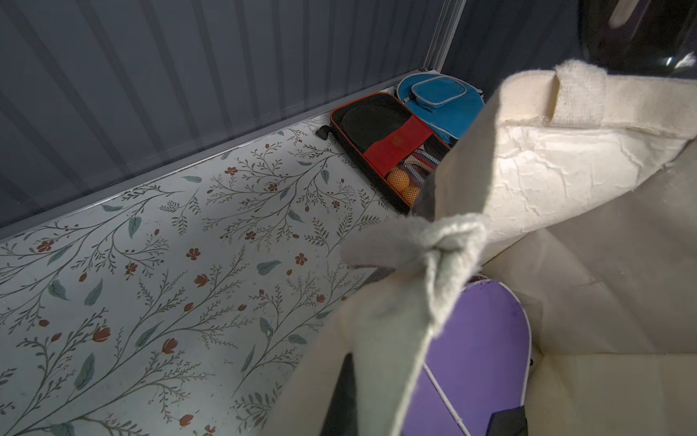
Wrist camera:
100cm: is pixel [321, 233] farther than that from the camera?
no

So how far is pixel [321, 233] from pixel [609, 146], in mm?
334mm

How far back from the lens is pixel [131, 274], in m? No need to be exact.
0.35m

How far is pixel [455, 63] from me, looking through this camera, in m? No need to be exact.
0.74m

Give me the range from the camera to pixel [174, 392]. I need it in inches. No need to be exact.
12in

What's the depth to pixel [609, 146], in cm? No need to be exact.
13cm

